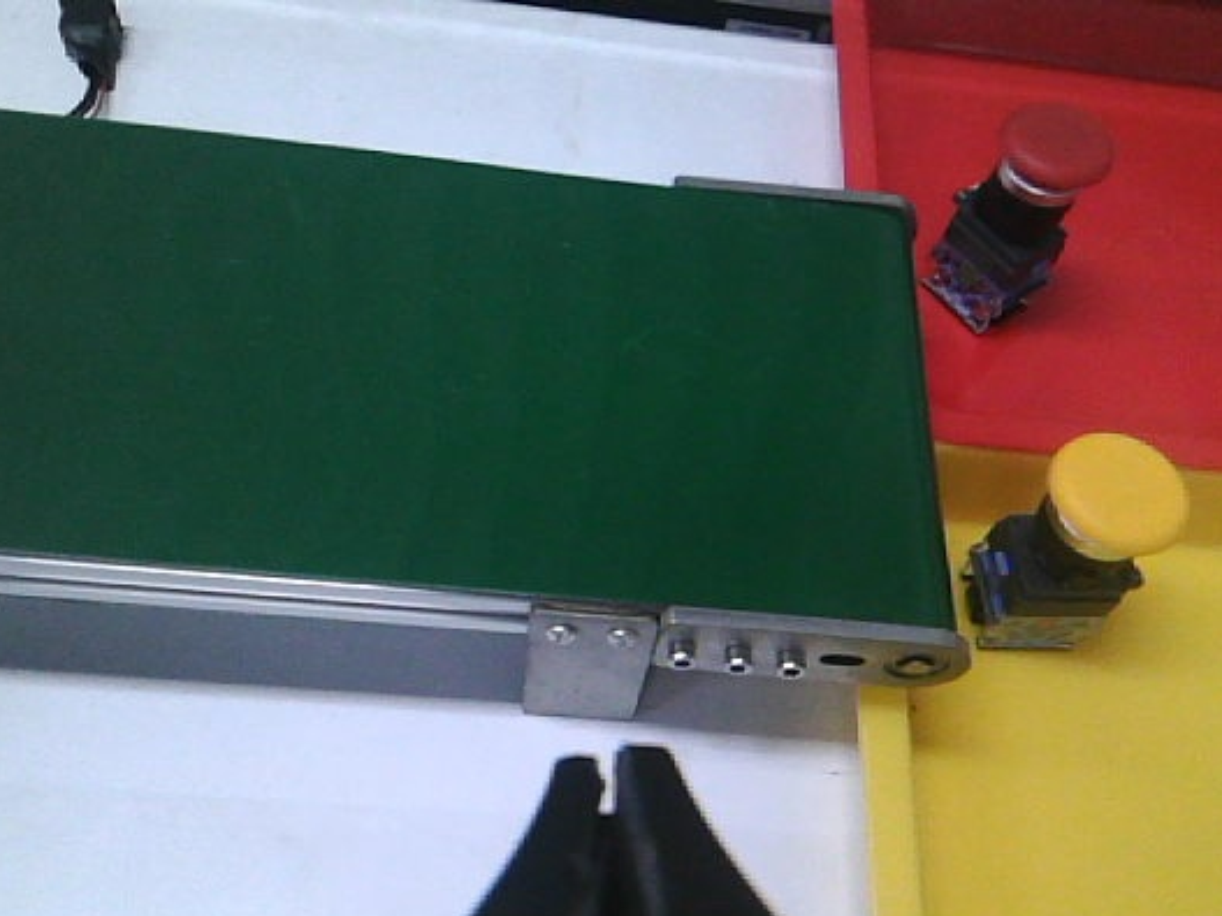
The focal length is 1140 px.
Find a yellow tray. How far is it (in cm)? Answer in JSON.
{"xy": [1121, 817], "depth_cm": 34.1}
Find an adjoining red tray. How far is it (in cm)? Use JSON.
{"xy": [1193, 325], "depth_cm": 44.8}
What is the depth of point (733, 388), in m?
0.325
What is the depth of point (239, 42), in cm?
48.2
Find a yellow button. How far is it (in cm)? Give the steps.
Pixel: (1121, 499)
Edge pixels: (1099, 435), (1139, 556)
Size in the image = sqrt((1139 - 1099)^2 + (556 - 435)^2) = 127 px
Physical size ≈ 3.6 cm
Depth = focal length * physical size / size in the image = 1140 * 3.6 / 127 = 32.3 cm
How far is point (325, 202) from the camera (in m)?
0.344
